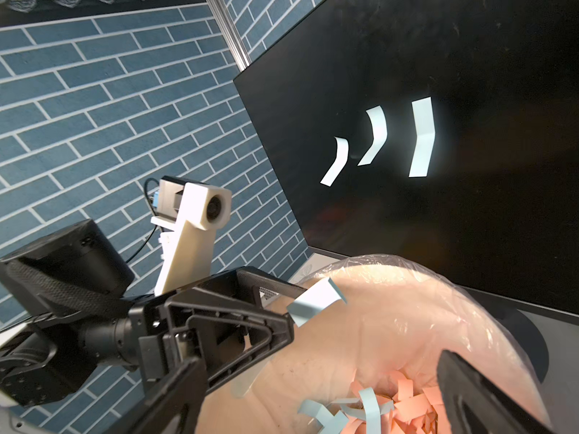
Question: Depth to the spot at (188,210), please.
Answer: Roughly 18.2 cm

Question: Tell me how far it is between the spot at (439,396) and the spot at (29,237).
Answer: Roughly 79.0 cm

Question: How far does the camera sit from the spot at (265,110)?
Answer: Roughly 43.2 cm

